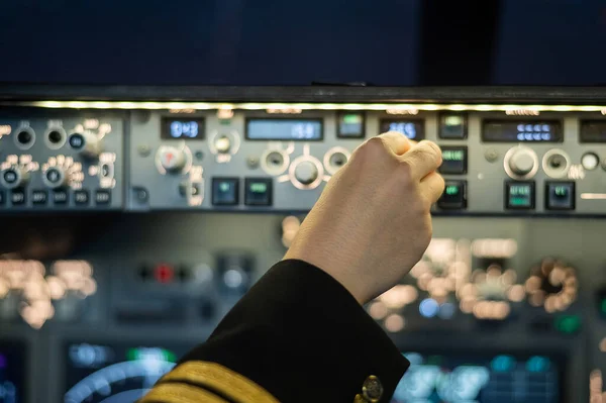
The camera's distance to the circular dial @ x=551, y=285 is greater than its distance to point x=255, y=55 by 180 mm.
The digital display @ x=284, y=129 appears at a camera distance of 869 mm.
The distance between the camera and point x=462, y=124 comes out to 859 mm.
Along the camera's viewing axis, point x=191, y=185 is 870 mm out.
Relative to the camera, point x=537, y=90 sits at a depth of 826 mm.
